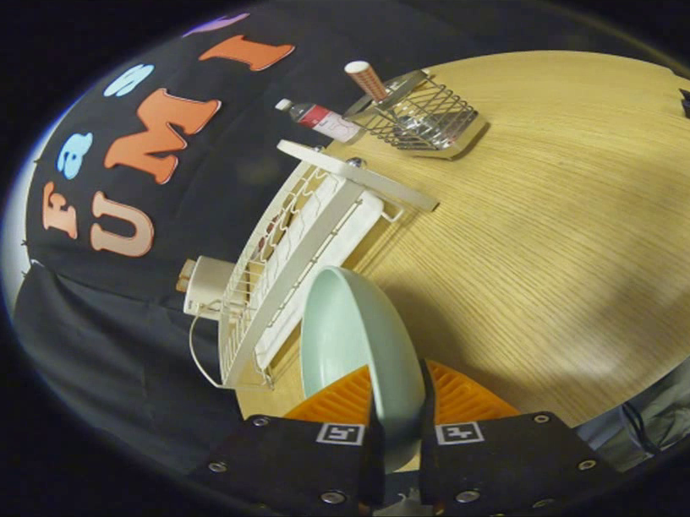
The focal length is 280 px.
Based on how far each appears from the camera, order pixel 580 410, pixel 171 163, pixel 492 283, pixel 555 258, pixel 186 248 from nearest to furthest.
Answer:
pixel 580 410 → pixel 555 258 → pixel 492 283 → pixel 171 163 → pixel 186 248

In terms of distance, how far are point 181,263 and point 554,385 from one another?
1.024 meters

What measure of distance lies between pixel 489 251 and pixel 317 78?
0.715m

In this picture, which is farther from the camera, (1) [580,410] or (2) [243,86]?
(2) [243,86]

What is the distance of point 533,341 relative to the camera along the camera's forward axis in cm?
10.7

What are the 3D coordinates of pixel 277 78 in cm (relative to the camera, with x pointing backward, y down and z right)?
(-56.1, -53.2, -20.2)

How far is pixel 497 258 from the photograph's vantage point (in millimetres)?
145

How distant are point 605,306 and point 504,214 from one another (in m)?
0.092

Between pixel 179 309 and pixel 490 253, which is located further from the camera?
pixel 179 309

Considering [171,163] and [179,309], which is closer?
[171,163]

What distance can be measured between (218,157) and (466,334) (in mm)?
775

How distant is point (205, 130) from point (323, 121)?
0.383 metres

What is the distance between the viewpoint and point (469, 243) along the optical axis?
6.57 inches

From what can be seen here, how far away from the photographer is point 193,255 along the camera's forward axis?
84.9 cm

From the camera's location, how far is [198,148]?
2.078 ft

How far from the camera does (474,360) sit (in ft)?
0.427

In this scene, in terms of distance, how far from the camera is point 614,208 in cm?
9.1

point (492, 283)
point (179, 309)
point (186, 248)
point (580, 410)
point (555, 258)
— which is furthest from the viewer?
point (179, 309)

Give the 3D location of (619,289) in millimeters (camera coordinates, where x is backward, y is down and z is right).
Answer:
(-79, 15, 124)

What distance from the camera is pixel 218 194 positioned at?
0.742 m

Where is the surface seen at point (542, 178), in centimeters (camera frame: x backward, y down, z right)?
(-13.6, -6.1, 12.2)

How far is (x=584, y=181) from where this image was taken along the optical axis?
0.362ft
